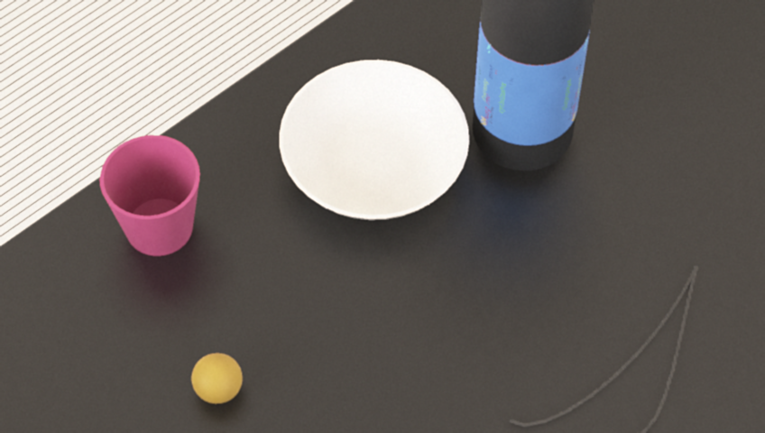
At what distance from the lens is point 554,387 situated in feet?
5.074

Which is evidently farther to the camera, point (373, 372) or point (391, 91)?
point (391, 91)

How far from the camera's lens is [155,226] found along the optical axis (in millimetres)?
1551

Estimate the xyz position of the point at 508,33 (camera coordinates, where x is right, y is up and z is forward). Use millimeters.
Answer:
(98, 142, 1498)

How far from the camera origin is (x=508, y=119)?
1.593 metres

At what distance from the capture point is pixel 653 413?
5.036 feet

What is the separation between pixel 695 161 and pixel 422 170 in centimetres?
23.6

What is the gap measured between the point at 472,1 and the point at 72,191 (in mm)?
1028

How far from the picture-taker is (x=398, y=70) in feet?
5.455

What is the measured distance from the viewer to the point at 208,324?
5.168ft

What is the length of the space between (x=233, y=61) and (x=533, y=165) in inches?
45.68

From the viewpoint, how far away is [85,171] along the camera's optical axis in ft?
8.678

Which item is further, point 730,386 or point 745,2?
point 745,2

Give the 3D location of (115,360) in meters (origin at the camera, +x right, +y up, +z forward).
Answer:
(-0.216, -0.116, 1.558)

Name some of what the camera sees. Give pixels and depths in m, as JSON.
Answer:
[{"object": "cup", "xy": [152, 190], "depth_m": 1.624}]

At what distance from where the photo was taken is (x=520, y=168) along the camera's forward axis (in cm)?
165.0

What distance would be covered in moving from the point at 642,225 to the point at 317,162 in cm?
28.2

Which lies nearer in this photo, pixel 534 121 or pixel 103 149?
pixel 534 121
